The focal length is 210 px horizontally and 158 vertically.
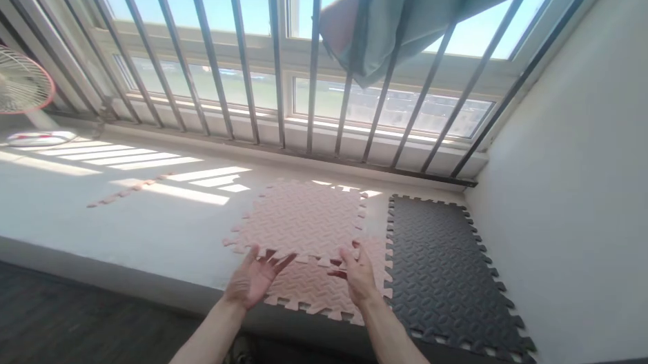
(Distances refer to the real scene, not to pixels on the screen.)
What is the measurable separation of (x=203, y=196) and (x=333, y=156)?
53.3cm

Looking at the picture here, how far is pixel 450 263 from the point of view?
23.01 inches

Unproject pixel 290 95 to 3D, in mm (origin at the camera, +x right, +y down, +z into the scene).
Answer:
(-139, -489, 923)

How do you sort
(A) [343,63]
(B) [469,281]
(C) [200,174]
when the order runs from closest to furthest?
(B) [469,281]
(A) [343,63]
(C) [200,174]

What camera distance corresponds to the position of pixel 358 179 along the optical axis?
981mm

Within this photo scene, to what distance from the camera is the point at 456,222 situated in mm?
732

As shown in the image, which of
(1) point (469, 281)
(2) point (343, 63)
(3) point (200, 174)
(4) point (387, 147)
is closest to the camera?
(1) point (469, 281)

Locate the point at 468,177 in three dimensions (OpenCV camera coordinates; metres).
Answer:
(0.588, -0.025, 0.821)

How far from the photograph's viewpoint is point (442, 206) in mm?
814

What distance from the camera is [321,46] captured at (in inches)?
26.23

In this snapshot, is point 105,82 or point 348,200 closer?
point 348,200

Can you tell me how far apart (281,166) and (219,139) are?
337mm

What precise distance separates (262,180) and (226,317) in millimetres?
648

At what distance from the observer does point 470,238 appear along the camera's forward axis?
2.194ft

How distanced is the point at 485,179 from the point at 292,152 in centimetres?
81.4

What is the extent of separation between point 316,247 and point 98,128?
144.0cm

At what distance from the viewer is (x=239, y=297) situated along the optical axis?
1.292ft

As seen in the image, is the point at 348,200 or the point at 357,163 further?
the point at 357,163

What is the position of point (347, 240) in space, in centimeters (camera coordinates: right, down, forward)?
(5.5, 17.8, 49.3)

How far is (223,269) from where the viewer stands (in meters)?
0.56

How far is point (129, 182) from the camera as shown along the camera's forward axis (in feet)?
2.91

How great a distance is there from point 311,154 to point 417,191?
51.4 cm

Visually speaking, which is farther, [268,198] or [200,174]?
[200,174]
